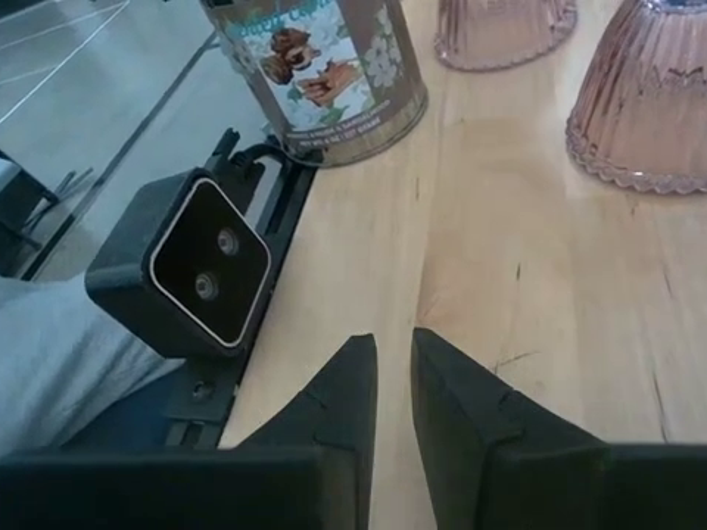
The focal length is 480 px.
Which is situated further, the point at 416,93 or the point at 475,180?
the point at 416,93

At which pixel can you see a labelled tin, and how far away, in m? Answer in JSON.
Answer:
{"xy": [318, 66], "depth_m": 0.187}

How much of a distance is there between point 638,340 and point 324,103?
142mm

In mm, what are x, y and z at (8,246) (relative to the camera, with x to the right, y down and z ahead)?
(-1415, -75, 1929)

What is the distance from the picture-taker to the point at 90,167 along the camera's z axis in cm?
221.1

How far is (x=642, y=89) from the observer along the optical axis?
13.8cm

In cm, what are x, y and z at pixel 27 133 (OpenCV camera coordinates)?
(-194.4, -78.6, 280.9)

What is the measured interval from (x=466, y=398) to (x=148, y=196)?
11.8 cm

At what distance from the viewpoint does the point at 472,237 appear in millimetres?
167

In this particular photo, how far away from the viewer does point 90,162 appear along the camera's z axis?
2.247m

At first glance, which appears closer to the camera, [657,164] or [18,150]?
[657,164]

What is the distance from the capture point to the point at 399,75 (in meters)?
0.203

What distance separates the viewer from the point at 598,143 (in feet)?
0.524

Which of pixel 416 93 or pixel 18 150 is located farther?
pixel 18 150

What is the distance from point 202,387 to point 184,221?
0.189ft

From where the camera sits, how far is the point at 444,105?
0.732 ft

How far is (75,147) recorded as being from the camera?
7.978 ft

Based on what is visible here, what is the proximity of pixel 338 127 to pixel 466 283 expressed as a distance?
0.092 m
